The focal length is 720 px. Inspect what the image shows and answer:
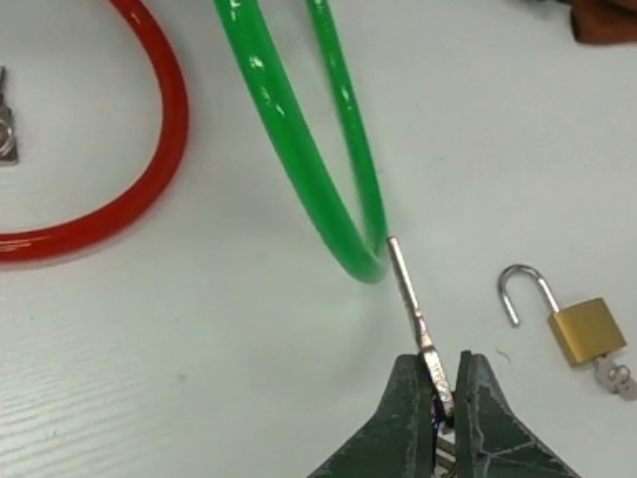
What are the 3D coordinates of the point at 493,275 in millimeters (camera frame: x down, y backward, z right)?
(20, -389, 97)

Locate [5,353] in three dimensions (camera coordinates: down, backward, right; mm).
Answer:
(47, -316, -124)

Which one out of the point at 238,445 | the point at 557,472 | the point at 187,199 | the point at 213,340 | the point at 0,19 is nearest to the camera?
the point at 557,472

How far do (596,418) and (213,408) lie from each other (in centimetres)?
19.7

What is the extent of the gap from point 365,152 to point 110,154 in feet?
0.42

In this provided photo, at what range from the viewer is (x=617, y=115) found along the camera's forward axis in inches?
18.78

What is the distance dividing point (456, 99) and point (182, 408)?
249mm

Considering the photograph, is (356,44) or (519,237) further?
(356,44)

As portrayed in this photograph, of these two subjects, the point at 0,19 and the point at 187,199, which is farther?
the point at 0,19

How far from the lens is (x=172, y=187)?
1.215 ft

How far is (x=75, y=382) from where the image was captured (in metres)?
0.32

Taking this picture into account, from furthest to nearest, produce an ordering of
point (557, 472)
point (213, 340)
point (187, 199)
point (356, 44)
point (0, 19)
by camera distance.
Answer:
point (356, 44)
point (0, 19)
point (187, 199)
point (213, 340)
point (557, 472)

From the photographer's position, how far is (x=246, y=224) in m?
0.37

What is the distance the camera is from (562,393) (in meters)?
0.36

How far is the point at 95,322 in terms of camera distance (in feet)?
1.08

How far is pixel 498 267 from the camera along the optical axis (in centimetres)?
39.2

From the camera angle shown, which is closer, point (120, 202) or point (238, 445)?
point (238, 445)

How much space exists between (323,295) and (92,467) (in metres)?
0.13

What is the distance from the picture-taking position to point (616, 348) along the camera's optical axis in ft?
1.24

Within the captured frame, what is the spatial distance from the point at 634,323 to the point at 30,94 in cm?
34.0

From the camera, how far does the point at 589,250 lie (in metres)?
0.41

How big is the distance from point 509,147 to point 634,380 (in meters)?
0.16

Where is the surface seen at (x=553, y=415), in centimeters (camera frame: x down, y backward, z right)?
(9.2, -35.5, 12.2)
